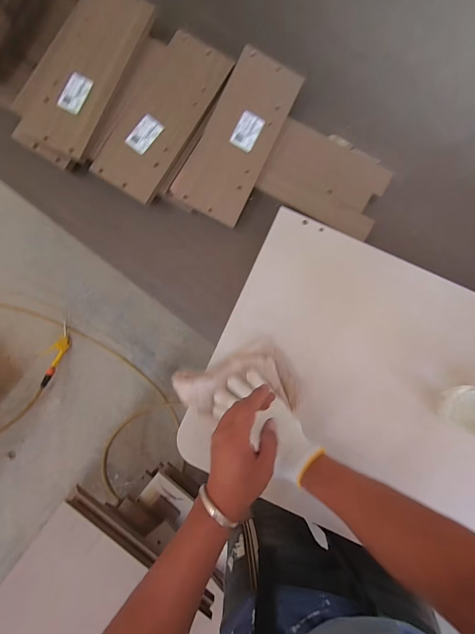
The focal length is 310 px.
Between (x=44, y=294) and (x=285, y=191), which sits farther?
(x=44, y=294)

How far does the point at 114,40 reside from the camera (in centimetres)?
53.7

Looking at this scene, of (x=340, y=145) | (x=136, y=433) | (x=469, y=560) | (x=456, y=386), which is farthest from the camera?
(x=136, y=433)

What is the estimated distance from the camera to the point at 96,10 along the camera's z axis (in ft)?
1.769

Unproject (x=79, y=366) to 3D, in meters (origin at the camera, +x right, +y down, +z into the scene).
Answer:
(-0.633, 0.200, 1.228)

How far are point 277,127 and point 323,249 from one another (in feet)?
0.768

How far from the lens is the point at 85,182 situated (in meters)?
0.589

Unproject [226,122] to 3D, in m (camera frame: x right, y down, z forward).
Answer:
(-0.020, -0.345, 0.548)

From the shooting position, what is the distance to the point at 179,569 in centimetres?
32.6

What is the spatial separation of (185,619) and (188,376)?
0.317m

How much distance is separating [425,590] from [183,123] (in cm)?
72.5

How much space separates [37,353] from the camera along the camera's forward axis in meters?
1.222

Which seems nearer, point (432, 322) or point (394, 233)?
point (432, 322)

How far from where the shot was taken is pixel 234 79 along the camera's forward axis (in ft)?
1.784

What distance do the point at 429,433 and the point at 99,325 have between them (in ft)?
3.767

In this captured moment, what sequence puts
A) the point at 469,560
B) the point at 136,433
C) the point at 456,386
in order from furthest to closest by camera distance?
the point at 136,433 > the point at 456,386 > the point at 469,560

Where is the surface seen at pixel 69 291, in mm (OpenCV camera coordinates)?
(-672, -101, 1225)

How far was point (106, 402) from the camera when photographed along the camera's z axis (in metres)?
1.222

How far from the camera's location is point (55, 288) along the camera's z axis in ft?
4.013

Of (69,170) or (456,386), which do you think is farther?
(69,170)

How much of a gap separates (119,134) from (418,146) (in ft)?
1.717

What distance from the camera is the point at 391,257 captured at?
21.46 inches

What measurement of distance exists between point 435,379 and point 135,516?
83.9 centimetres
